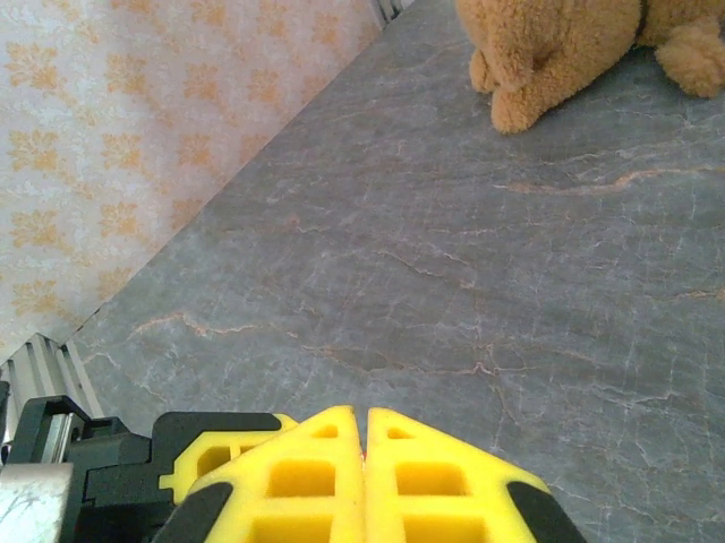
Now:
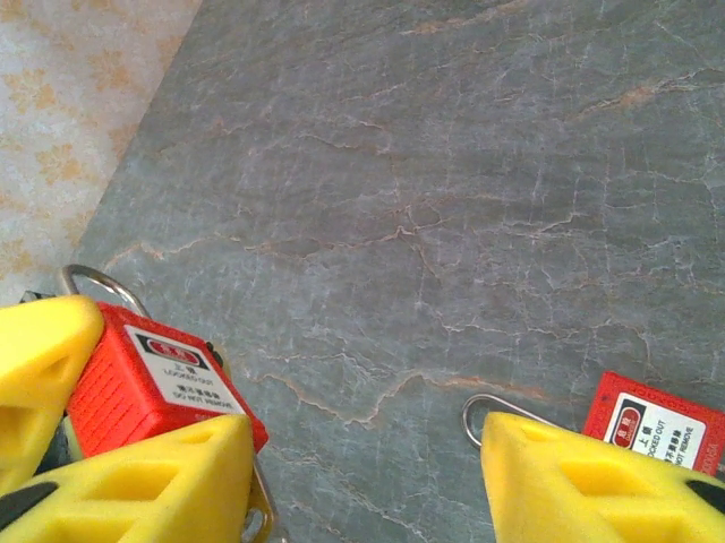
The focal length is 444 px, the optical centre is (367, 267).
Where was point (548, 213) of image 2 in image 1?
[642, 385]
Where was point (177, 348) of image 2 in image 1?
moved
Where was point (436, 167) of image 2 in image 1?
[523, 314]
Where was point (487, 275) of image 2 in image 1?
[574, 435]
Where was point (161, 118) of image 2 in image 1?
[233, 201]
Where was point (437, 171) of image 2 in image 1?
[524, 318]
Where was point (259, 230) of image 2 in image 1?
[322, 332]
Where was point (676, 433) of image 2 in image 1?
out of view
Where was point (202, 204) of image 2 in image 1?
[261, 291]
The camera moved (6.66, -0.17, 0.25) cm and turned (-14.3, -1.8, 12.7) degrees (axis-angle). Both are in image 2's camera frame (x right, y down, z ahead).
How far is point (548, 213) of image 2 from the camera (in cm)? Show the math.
In image 1: (642, 385)
Lens distortion: small
With the camera's turn undone = (642, 385) rotated by (14.3, 1.8, -12.7) degrees = (664, 209)
Parallax in x = 664 − 548 = 116 px
Pixels from centre = 664 − 367 = 297 px
Depth = (focal length × move right − pixels from centre × move ahead) / parallax = (444 × 6.66 − 297 × 0.25) / 116 = (2957.04 − 74.25) / 116 = 2882.79 / 116 = 24.9 cm
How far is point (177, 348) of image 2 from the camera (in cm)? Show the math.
In image 1: it moved, so can't triangulate
Depth ≈ 12.1 cm
